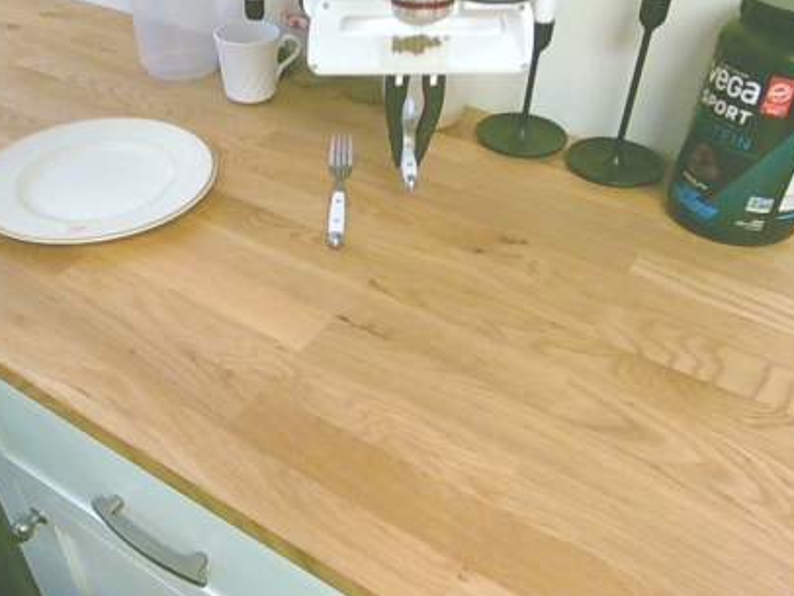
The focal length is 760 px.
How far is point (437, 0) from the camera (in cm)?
63.0
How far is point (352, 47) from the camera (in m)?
0.67
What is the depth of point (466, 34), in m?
0.66
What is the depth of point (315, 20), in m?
0.66
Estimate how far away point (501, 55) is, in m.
0.67
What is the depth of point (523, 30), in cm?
65.0
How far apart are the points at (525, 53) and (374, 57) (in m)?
0.13
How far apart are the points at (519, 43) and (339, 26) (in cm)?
15.6
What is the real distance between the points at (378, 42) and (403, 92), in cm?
5.7
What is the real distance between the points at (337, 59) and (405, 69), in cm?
6.2
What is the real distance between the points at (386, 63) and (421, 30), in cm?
4.2
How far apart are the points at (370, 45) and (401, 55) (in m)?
0.03
